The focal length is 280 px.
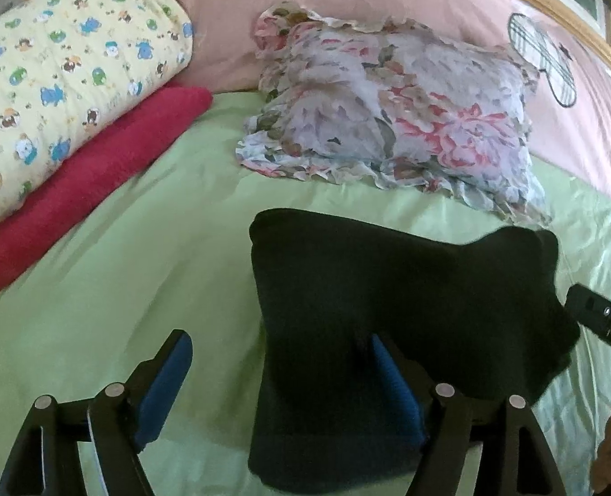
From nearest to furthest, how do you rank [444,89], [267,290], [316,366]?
1. [316,366]
2. [267,290]
3. [444,89]

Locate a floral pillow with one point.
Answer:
(397, 110)

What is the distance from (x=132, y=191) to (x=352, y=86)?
296mm

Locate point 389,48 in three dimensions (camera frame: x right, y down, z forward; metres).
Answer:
(0.117, -0.264, 0.286)

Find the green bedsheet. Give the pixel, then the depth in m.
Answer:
(128, 272), 0.197 m

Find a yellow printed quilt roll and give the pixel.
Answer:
[37, 93]

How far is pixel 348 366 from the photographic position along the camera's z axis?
0.11m

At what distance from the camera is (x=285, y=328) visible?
0.12 m

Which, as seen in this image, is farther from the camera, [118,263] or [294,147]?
[294,147]

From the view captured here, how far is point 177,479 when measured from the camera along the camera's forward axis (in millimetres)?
103

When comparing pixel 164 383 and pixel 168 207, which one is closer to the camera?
pixel 164 383

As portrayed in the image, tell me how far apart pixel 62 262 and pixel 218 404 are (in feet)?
0.69

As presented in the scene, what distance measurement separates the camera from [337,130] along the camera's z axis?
316 millimetres

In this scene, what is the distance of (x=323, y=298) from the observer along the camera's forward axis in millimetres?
130

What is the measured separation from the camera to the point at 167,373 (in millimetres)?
80

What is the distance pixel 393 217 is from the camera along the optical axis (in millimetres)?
276

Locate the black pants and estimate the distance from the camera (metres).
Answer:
[375, 300], 0.132 metres

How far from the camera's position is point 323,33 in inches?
12.10

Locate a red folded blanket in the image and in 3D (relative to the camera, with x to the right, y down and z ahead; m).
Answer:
[83, 187], at (-0.250, -0.074, 0.236)

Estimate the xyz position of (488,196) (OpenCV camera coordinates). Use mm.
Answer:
(248, -71, 311)

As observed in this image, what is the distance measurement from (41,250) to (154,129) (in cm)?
22.1

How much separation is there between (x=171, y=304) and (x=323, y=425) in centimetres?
14.3
